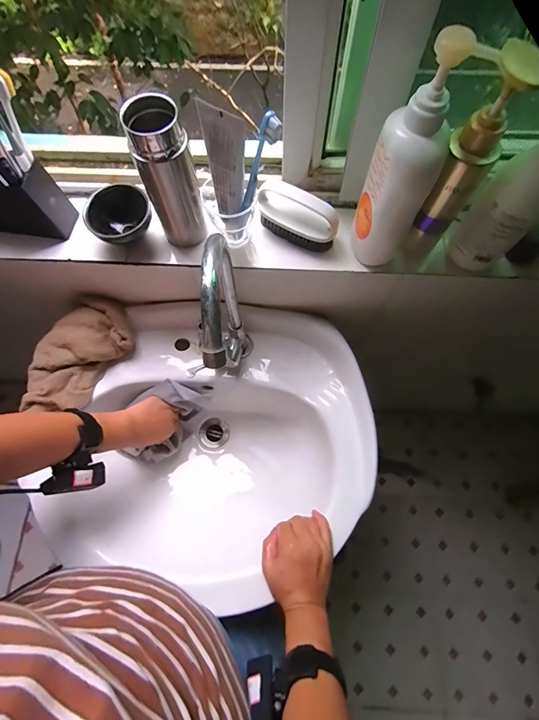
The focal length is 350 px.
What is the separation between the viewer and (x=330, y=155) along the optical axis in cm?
47.5

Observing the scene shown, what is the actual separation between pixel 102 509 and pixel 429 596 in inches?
44.32

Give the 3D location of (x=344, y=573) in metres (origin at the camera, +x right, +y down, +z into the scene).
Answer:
(0.255, 0.720, 1.175)

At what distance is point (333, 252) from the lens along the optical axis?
49.6 cm

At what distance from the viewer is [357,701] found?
107.7cm

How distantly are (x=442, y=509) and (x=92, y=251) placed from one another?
1.311 metres

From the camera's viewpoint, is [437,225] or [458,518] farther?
[458,518]

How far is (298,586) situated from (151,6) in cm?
231.0

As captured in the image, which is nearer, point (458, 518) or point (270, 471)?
point (270, 471)

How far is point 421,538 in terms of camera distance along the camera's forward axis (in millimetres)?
1191

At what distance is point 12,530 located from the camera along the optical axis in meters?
1.150

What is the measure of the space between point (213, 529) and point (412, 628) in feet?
3.053

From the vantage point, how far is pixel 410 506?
1225mm

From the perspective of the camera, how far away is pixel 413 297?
111.2 cm

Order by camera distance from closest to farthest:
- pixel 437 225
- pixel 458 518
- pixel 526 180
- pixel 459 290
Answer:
pixel 526 180 → pixel 437 225 → pixel 459 290 → pixel 458 518

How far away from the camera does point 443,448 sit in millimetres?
1307

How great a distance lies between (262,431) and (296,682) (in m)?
0.393

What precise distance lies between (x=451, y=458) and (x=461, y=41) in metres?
1.317

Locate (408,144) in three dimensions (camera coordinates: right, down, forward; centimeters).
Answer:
(13.2, -20.5, 33.1)

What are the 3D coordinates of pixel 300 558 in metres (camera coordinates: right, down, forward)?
(0.041, 0.260, 0.456)

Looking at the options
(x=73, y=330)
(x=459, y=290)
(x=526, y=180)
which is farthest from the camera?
(x=459, y=290)

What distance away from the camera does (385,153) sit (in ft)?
1.141

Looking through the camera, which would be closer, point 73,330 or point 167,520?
point 73,330
